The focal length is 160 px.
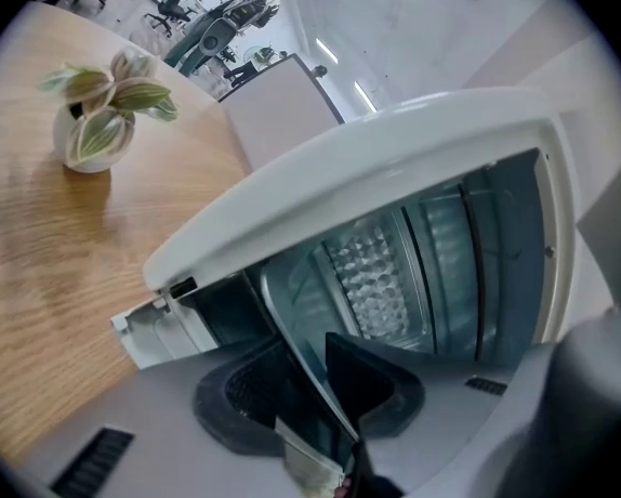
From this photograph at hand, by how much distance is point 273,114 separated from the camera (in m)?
0.325

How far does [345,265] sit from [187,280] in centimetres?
26.8

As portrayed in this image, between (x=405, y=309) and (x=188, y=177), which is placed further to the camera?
(x=405, y=309)

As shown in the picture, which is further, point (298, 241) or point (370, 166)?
point (298, 241)

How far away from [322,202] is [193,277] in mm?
67

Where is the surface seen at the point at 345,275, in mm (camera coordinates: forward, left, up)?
(305, -67, -50)

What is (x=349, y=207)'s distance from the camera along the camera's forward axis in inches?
2.00

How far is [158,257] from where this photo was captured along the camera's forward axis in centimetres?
6.1

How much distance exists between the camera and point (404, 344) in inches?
11.93

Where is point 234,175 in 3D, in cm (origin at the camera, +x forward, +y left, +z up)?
(26.3, 13.5, 13.3)

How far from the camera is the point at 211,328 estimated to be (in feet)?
0.290

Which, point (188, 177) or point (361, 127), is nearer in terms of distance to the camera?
point (361, 127)

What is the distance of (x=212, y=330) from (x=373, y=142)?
12.6cm

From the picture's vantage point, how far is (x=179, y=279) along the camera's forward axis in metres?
0.065

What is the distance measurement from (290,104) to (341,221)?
42.8 centimetres

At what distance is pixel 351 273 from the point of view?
0.304 m

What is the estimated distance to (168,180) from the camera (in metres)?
0.125
